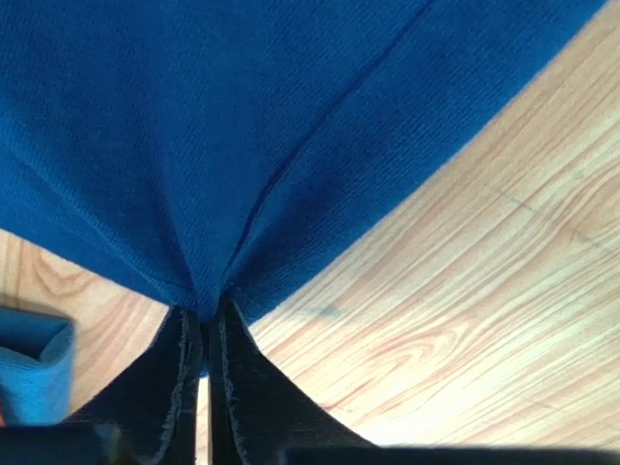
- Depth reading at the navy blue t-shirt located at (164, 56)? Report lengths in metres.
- Approx. 0.102 metres
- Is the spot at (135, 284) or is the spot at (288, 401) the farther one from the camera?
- The spot at (135, 284)
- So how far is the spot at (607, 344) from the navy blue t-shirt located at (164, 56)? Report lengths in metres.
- Approx. 0.115 metres
